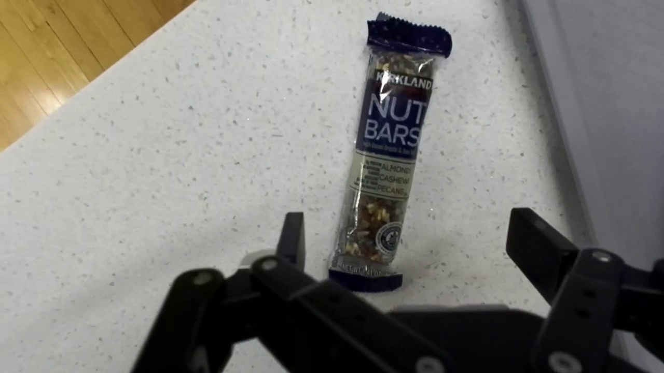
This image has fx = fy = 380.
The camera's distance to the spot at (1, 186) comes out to 9.8 in.
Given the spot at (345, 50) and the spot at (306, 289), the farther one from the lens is the spot at (345, 50).
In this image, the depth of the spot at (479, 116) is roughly 8.6 in.
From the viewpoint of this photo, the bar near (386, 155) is 8.2 in away.
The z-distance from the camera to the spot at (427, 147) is 8.9 in.
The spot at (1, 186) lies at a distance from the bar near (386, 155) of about 9.9 in.
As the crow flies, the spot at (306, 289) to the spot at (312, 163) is 5.6 in.
